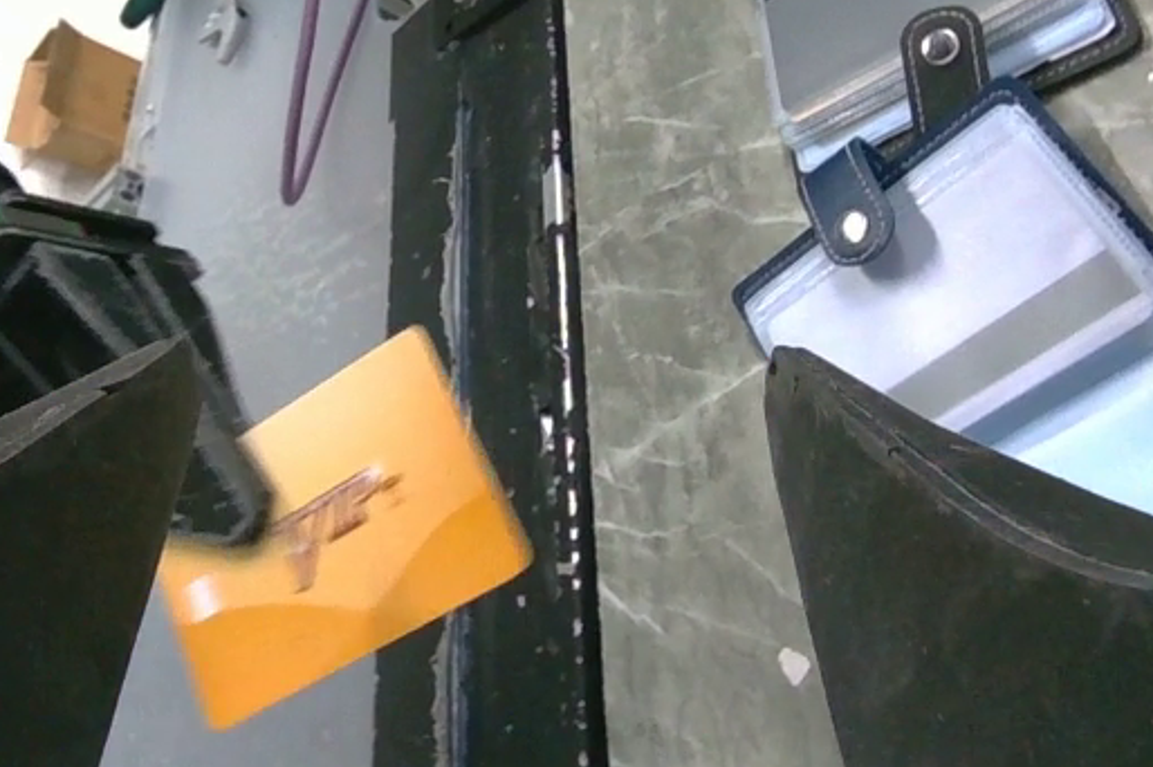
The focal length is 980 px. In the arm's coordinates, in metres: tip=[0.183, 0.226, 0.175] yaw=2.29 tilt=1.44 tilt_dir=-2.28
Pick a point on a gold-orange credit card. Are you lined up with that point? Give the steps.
Gold-orange credit card: pixel (393, 541)
Going straight down, the gripper lands at: (971, 535)
Gap right in the picture ≈ -0.057 m
Gap up in the picture ≈ -0.014 m
Picture right, in the arm's axes = (cos(yaw), sin(yaw)) = (cos(2.29), sin(2.29)) = (-0.659, 0.752)
Picture up, in the arm's axes = (-sin(yaw), cos(yaw)) = (-0.752, -0.659)
Move = gap right * picture right + gap up * picture up = -0.057 * (-0.659, 0.752) + (-0.014) * (-0.752, -0.659) = (0.048, -0.034) m
Goal = tip + move = (0.183, 0.226) + (0.048, -0.034) = (0.231, 0.192) m
Length of the move = sqrt(0.048^2 + (-0.034)^2) = 0.059 m
Lined up (within 0.02 m)? 0.059 >= 0.02, so no
